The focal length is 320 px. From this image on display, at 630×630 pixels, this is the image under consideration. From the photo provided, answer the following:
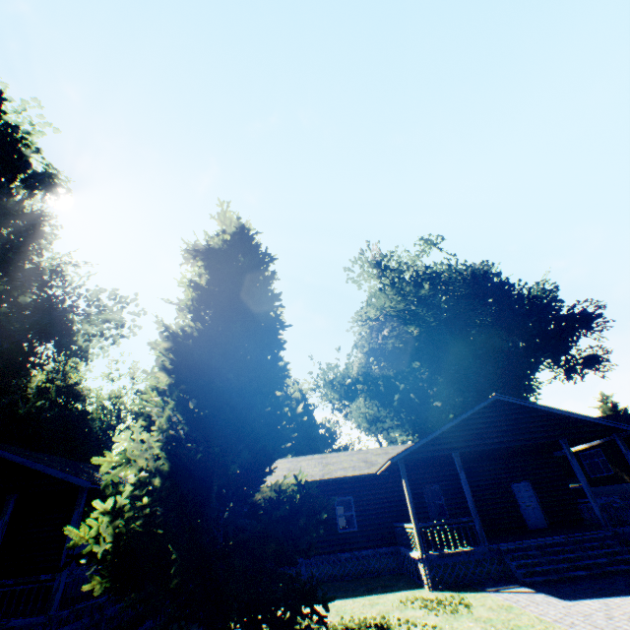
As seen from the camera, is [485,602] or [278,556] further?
[485,602]

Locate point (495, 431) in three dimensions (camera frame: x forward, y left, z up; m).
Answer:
(14.56, -8.35, -5.39)

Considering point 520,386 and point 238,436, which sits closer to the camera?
point 238,436

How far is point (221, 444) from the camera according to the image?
8.16 metres

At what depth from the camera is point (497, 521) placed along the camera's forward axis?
16828mm

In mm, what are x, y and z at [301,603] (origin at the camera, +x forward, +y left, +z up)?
(7098, 299, -6510)

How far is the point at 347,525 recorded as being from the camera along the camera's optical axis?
25.2 m

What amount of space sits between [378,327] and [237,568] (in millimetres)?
25155

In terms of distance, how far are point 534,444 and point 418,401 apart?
1337 centimetres

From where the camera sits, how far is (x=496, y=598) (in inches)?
384

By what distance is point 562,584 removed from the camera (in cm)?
1035

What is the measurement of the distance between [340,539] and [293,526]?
12070mm

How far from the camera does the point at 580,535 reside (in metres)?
12.3

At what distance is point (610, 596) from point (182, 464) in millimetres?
12085

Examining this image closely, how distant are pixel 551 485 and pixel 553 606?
1163 centimetres

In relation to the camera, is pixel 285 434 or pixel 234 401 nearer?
pixel 234 401

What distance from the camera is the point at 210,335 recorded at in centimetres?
856

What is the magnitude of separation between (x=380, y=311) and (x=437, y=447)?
1738 cm

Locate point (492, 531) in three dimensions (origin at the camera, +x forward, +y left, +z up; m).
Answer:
(16.59, -9.36, -11.38)

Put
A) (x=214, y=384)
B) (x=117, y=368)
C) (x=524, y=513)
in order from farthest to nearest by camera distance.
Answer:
(x=117, y=368)
(x=524, y=513)
(x=214, y=384)

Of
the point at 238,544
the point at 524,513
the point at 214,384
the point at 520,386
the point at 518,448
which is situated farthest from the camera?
the point at 520,386

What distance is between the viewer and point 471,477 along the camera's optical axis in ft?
59.0

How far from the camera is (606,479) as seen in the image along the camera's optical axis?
27797mm
